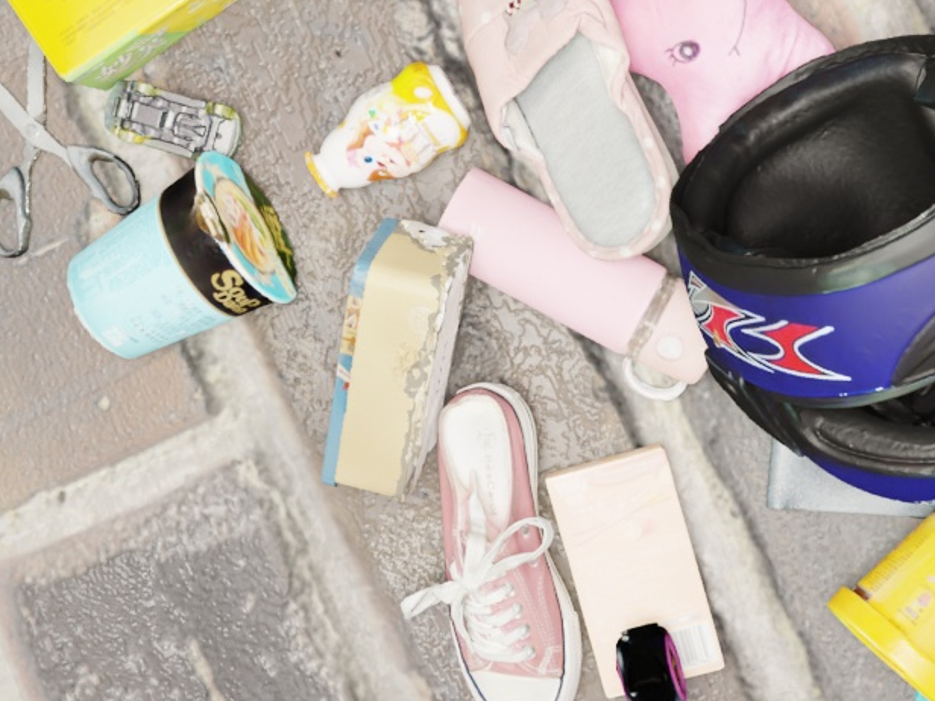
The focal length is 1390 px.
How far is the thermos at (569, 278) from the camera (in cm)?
92.5
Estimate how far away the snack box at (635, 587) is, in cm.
94.5
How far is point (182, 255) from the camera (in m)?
0.860
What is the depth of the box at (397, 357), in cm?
89.2
